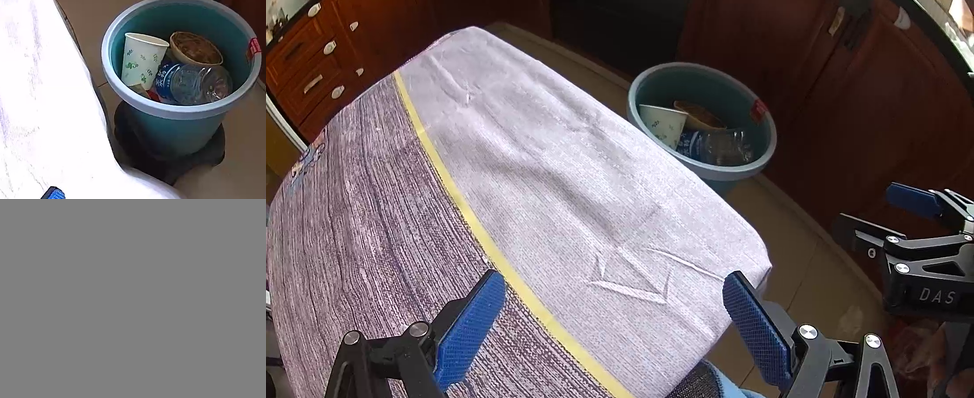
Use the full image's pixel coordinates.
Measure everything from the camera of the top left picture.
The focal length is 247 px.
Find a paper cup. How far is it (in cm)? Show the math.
Position in the image: (142, 58)
Edge pixels: (123, 55), (158, 69)
Size in the image = sqrt((158 - 123)**2 + (69 - 55)**2) = 38 px
Physical size ~ 5.9 cm
Distance from the camera = focal length * physical size / size in the image = 247 * 5.9 / 38 = 38.4 cm
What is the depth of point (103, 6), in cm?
99.3
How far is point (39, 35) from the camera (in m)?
0.28
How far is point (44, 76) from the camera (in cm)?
25.0
